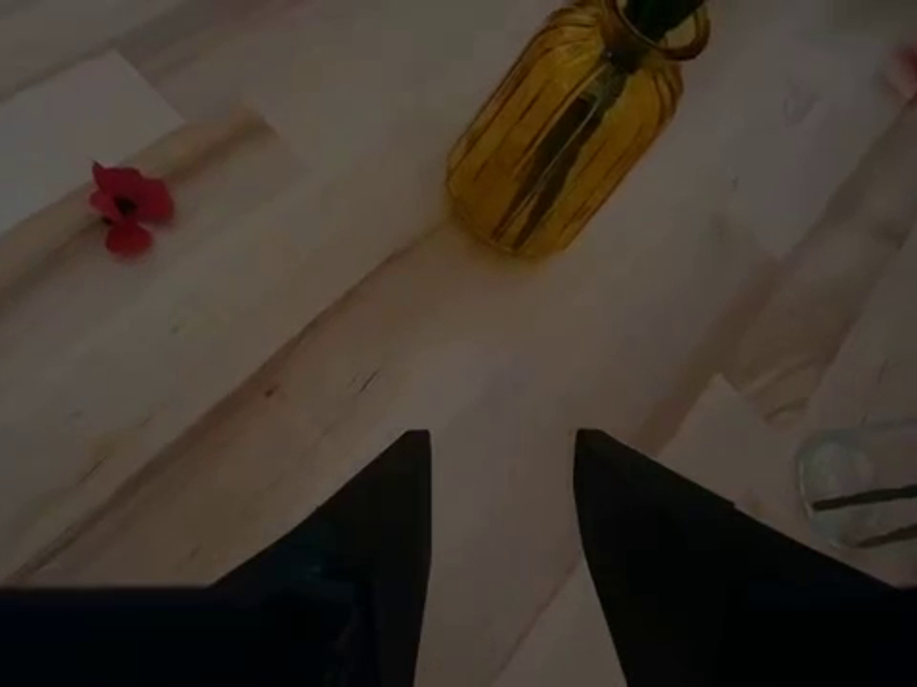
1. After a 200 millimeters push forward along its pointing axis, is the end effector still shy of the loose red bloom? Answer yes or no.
No
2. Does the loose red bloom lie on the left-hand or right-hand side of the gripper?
left
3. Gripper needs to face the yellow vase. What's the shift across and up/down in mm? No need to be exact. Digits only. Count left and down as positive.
[-31, -55]
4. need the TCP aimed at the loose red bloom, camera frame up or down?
up
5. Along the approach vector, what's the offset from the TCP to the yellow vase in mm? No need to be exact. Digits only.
130
